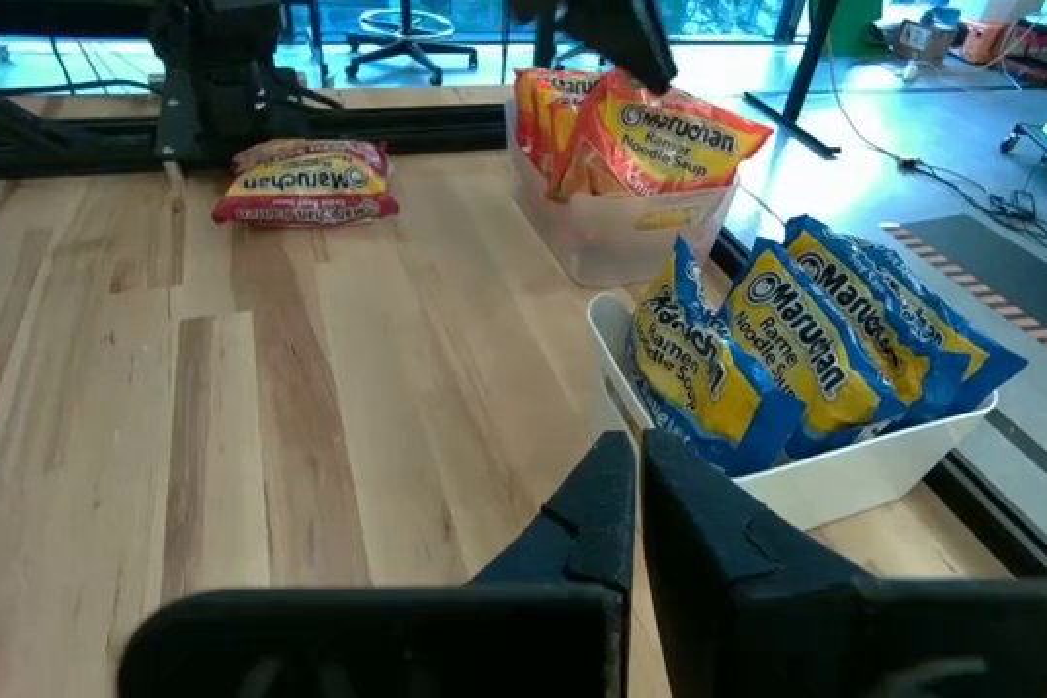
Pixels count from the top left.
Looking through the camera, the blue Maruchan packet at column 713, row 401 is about 28 centimetres away.
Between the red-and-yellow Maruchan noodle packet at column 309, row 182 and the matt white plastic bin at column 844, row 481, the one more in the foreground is the matt white plastic bin.
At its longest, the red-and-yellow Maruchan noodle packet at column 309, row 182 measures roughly 11 centimetres.
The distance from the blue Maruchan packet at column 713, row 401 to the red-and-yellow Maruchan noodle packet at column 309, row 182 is 38 centimetres.
